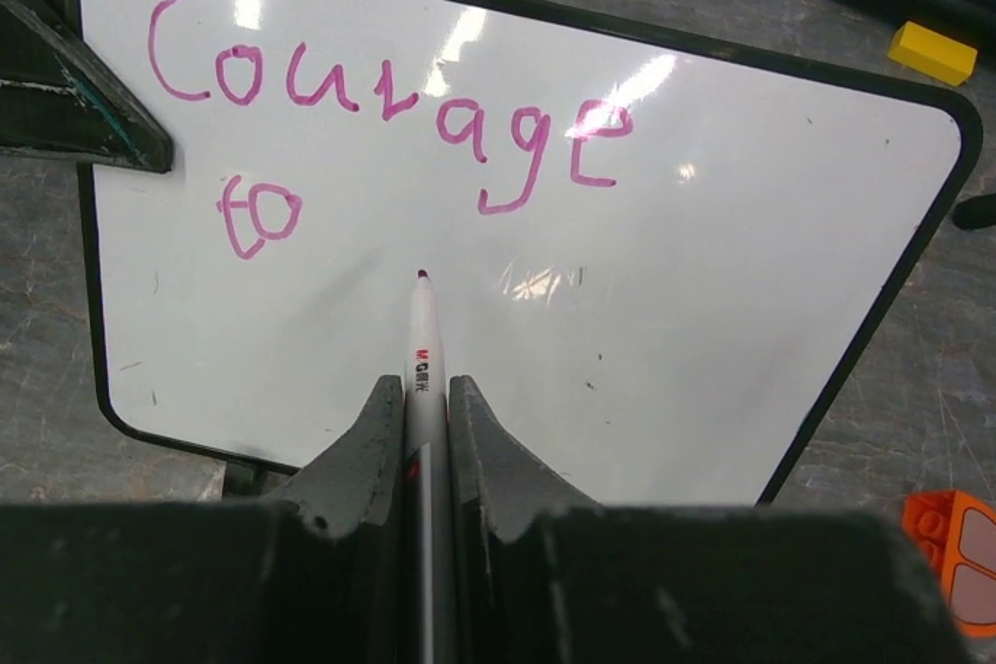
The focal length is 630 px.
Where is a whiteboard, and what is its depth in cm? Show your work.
Location: (659, 286)
Edge pixels: (92, 190), (899, 284)
Apparent size = √((899 - 92)² + (284 - 190)²) = 812 px
True size ≈ 29.6 cm
Depth = focal length × true size / apparent size = 630 × 29.6 / 812 = 23.0 cm
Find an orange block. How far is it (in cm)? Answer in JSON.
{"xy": [963, 536], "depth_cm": 28.8}
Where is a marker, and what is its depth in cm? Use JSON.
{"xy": [429, 624], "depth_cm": 8.0}
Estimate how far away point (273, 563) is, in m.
0.039
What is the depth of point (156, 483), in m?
0.302
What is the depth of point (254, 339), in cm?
25.9
